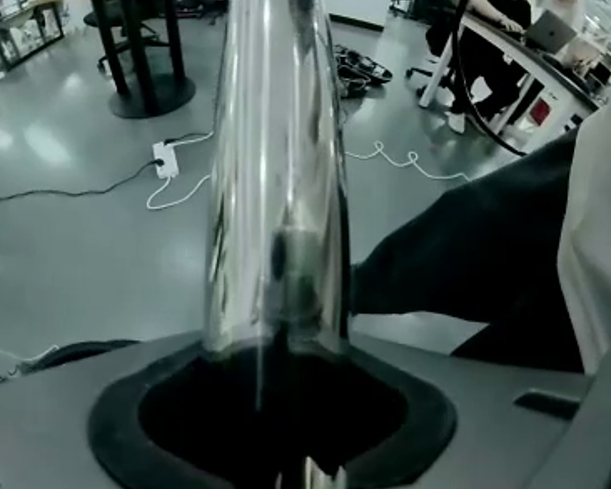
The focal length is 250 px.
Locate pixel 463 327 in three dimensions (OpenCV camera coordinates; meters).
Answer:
(0.618, 0.337, 0.932)

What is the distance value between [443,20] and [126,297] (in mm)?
2651

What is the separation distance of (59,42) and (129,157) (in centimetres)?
292.5

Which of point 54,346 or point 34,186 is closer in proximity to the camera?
point 54,346

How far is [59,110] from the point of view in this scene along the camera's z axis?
1.047 metres

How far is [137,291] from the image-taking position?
747mm

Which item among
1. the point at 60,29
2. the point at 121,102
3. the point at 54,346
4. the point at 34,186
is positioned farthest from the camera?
the point at 60,29

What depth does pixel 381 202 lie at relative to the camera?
1.138 meters

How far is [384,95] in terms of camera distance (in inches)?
66.85

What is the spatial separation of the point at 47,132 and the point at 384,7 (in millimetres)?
4018

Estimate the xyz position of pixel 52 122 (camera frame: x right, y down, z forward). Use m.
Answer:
(-1.579, -0.723, 0.992)

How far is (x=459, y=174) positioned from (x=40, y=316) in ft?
6.914

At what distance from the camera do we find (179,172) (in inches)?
39.28

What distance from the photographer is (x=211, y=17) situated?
2.146 metres

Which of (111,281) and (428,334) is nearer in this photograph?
(111,281)

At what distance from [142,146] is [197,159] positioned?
322 millimetres

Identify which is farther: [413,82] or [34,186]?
[413,82]

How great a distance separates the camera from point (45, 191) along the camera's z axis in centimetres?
80.4

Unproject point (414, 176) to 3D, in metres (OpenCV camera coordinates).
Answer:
(0.586, -0.347, 1.278)

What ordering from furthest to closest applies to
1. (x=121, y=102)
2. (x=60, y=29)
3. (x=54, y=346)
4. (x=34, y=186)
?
1. (x=60, y=29)
2. (x=121, y=102)
3. (x=34, y=186)
4. (x=54, y=346)

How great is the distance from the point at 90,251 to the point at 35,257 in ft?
0.887

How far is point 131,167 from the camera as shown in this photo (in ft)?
3.155

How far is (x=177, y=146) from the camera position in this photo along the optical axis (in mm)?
1073
